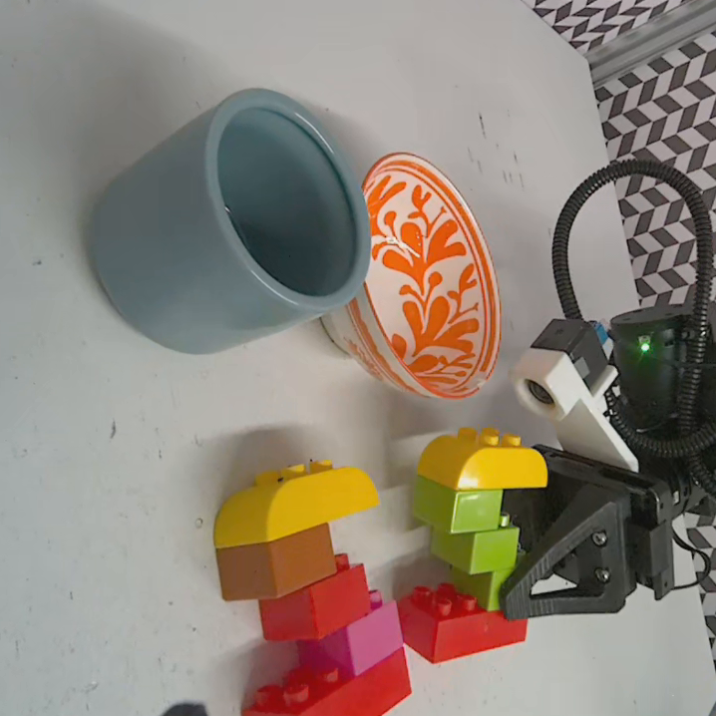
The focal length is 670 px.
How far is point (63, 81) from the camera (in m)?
0.257
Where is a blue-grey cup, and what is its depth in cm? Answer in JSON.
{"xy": [265, 223], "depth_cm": 28.3}
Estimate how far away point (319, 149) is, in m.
0.264
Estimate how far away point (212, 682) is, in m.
0.257
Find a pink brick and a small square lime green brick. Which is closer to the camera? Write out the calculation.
Pink brick: pixel (358, 643), depth ≈ 28.1 cm
Small square lime green brick: pixel (452, 510), depth ≈ 32.3 cm
Comparison: 28.1 < 32.3
Closer to the camera: pink brick
